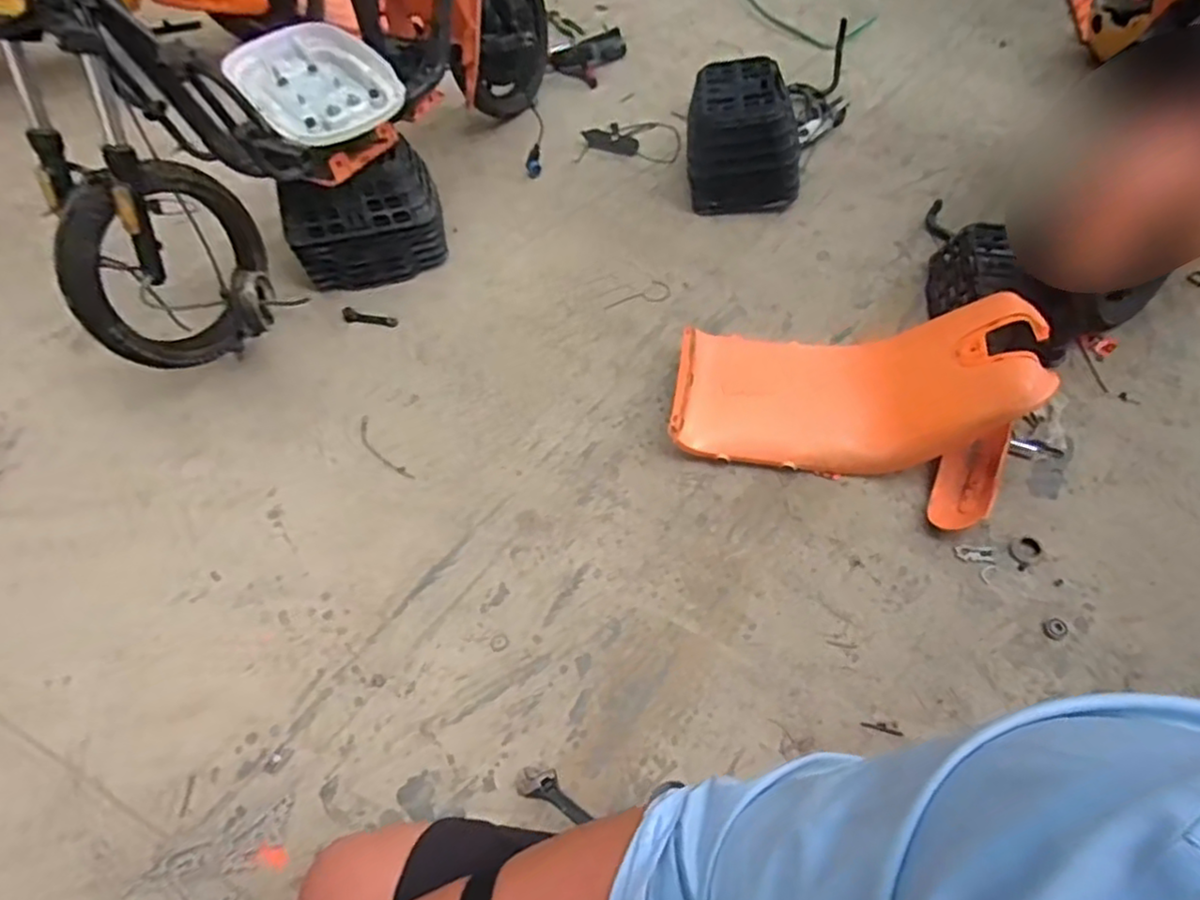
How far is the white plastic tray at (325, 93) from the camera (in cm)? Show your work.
Opposite edges: (273, 30), (367, 134)
Real size ≈ 28.4 cm
Apparent size = √((367 − 273)² + (134 − 30)²) = 140 px
Focal length ≈ 680 px
Distance from the camera = focal length × real size ÷ apparent size = 680 × 28.4 ÷ 140 = 137.9 cm
